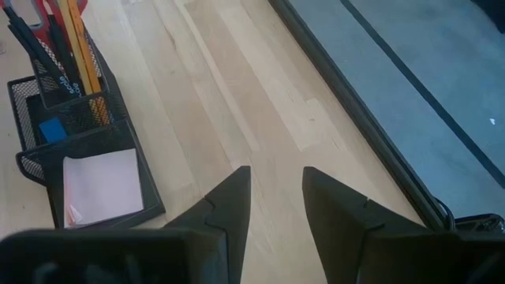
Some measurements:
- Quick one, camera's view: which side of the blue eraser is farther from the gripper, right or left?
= left
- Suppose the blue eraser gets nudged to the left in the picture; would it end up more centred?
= no
